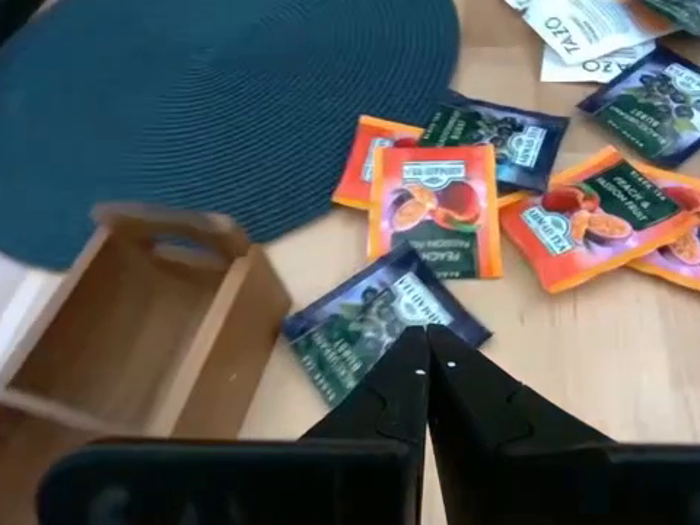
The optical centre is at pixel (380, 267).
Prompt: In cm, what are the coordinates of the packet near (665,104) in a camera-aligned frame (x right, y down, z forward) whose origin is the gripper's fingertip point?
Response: (15.2, -11.2, 15.6)

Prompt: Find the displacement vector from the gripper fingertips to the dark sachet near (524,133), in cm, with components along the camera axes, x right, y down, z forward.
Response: (7.1, -9.5, 15.7)

